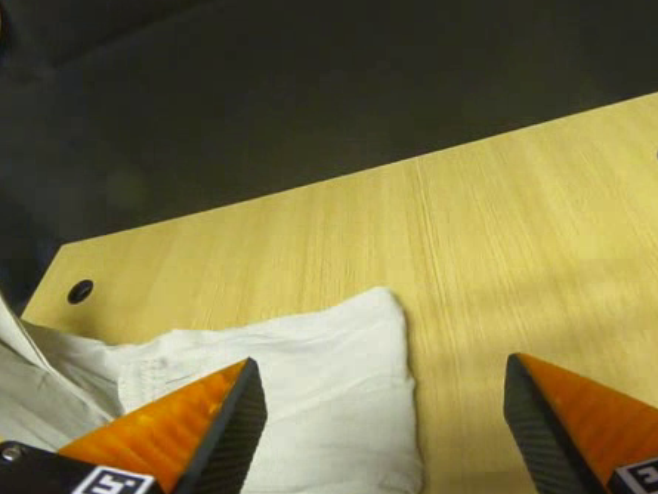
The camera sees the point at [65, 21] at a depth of 42 centimetres.
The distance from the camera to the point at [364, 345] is 40 centimetres.
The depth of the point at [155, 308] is 59 centimetres.
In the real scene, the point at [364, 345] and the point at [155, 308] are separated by 32 centimetres, point to point.
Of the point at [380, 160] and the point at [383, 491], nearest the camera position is the point at [383, 491].
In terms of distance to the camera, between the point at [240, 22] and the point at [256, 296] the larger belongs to the point at [256, 296].
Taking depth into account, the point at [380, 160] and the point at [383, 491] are 45 centimetres apart.
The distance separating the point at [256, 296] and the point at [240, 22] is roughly 34 centimetres.
